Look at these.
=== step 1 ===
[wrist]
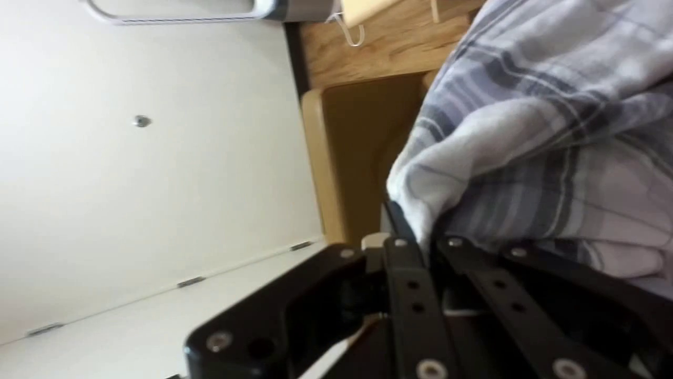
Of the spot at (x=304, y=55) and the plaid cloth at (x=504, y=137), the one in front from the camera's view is the plaid cloth at (x=504, y=137).
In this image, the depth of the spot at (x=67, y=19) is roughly 1.74 m.
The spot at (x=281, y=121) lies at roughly 2.30 m from the camera.
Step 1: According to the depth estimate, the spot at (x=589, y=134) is 0.14 m from the camera.
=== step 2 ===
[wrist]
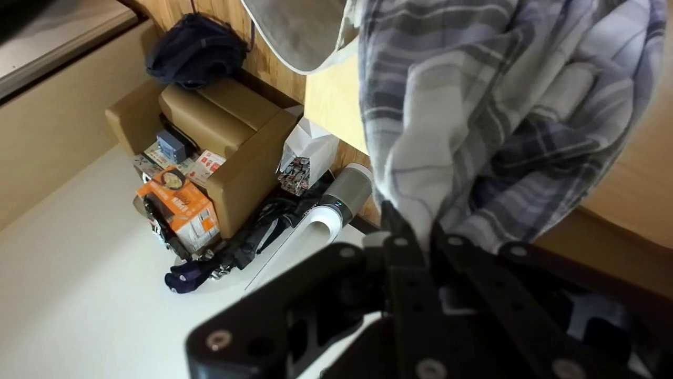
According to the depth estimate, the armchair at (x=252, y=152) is 1.95 m from the camera.
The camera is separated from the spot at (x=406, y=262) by 0.12 m.
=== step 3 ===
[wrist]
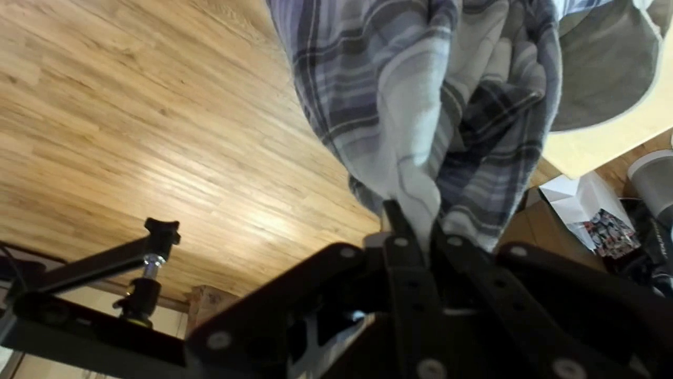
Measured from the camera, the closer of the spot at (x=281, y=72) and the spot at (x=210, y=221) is the spot at (x=281, y=72).
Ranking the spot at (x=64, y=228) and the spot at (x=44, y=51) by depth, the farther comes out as the spot at (x=64, y=228).
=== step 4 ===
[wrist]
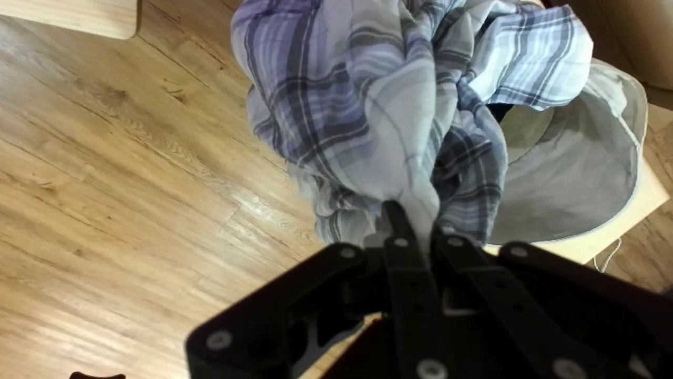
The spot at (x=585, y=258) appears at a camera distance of 1.16 m.
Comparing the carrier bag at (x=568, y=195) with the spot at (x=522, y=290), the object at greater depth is the carrier bag at (x=568, y=195).
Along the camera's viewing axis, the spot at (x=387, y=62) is 0.18 m out.
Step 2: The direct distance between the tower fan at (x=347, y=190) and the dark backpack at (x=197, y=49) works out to 1.05 m.
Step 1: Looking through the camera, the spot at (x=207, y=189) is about 2.11 m away.
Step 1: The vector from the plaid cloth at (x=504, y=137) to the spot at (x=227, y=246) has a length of 2.18 m.
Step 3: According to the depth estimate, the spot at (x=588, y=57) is 0.60 m from the camera.
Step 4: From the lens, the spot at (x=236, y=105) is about 1.22 m away.
